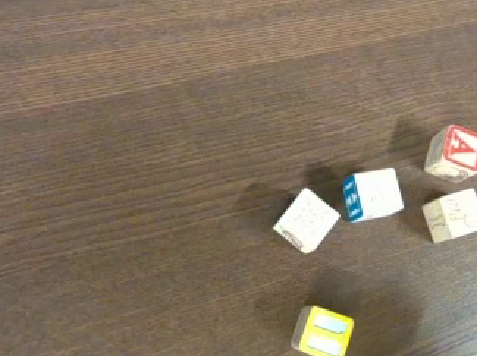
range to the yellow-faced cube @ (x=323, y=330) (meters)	0.307
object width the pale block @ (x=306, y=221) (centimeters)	3.0
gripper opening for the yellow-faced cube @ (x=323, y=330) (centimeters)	3.4
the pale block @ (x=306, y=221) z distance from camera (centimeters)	31.6
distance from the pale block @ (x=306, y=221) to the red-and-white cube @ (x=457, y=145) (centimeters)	13.0
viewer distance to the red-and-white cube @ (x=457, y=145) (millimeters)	351
